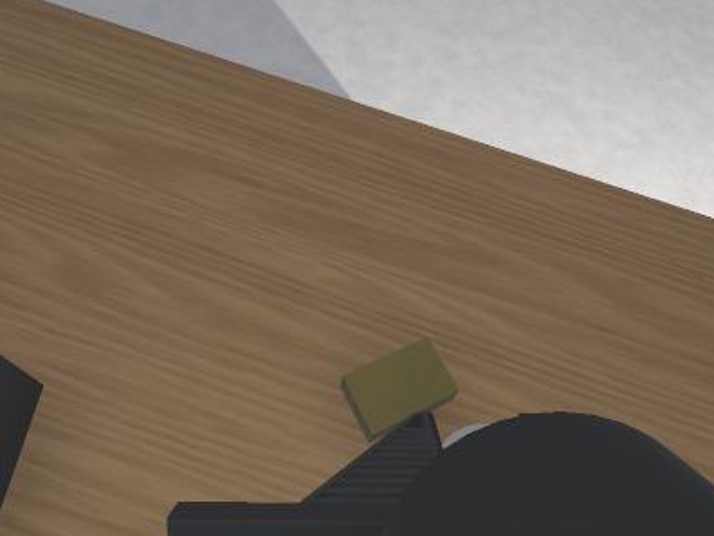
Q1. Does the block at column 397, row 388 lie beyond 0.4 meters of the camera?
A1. no

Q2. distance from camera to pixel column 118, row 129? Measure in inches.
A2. 13.5 inches

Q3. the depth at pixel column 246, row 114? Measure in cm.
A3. 36.1 centimeters

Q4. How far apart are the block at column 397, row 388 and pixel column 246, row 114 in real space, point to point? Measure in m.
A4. 0.226 meters

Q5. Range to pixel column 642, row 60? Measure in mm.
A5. 1577 millimeters

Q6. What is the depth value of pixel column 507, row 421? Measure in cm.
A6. 7.6 centimeters

